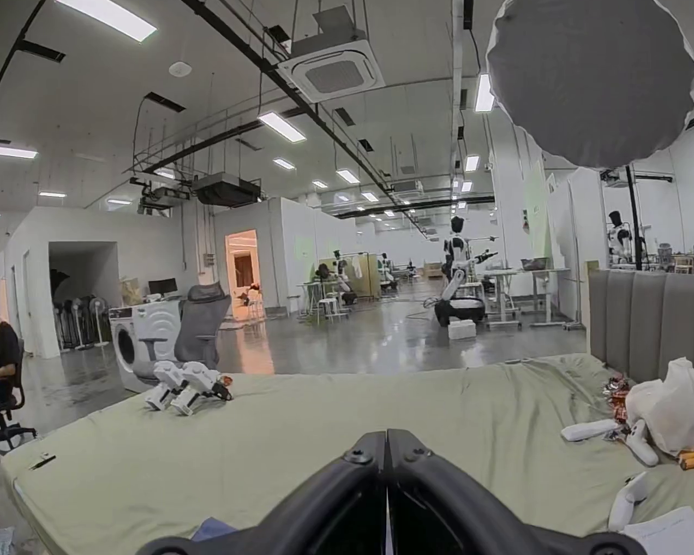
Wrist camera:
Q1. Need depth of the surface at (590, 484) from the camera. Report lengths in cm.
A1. Approximately 35.3 centimetres.

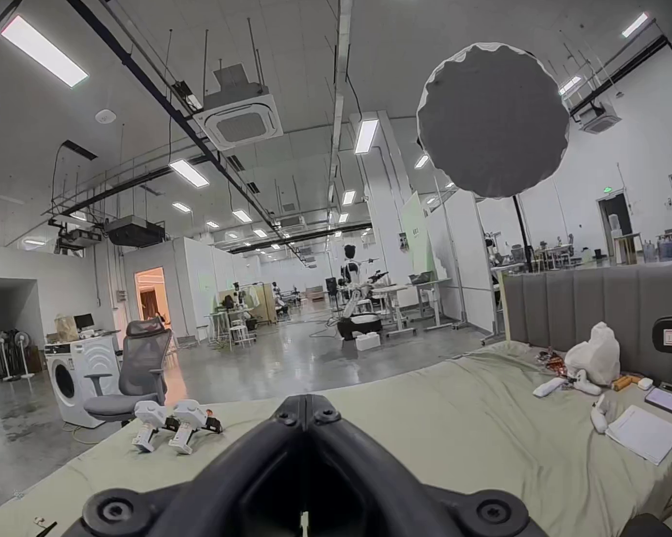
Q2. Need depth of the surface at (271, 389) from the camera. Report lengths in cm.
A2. Approximately 271.7 centimetres.

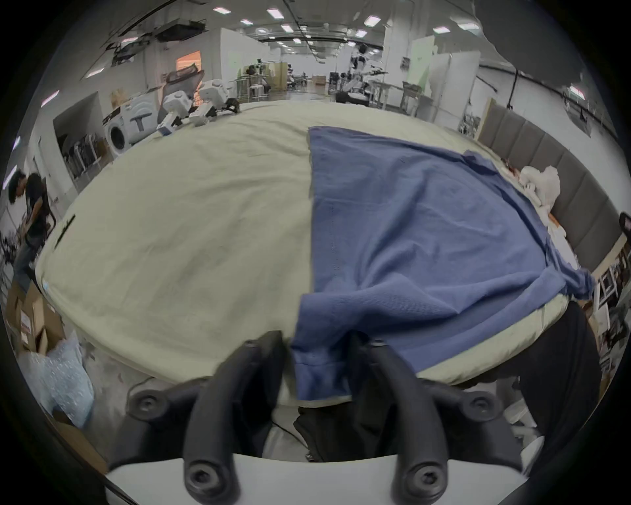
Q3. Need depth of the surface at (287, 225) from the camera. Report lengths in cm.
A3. Approximately 16.8 centimetres.

